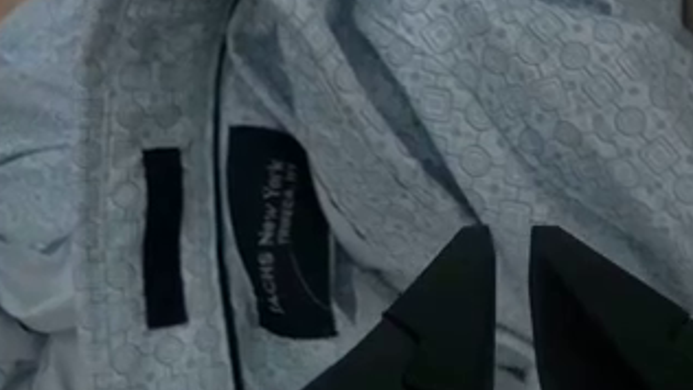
Q: For this image, is the camera closer to point (216,356) or not, when compared with point (498,99)?
[A] No
[B] Yes
A: A
Q: How far is point (82,248) from me, looking through this camera?
[A] 917 millimetres
[B] 95 millimetres
[C] 431 millimetres
[D] 202 millimetres
A: D
Q: How far from point (216,356) is point (516,16)?
[A] 226 millimetres
[B] 124 millimetres
A: B
Q: What's the z-distance of point (516,16) from the camera?
[A] 175 millimetres
[B] 85 millimetres
A: A
Q: Estimate the distance between the camera and point (270,110).
[A] 900 millimetres
[B] 442 millimetres
[C] 217 millimetres
A: C
Q: Give an estimate of the distance between point (82,248) and point (270,110).
[A] 38 millimetres
[B] 63 millimetres
[C] 106 millimetres
A: B
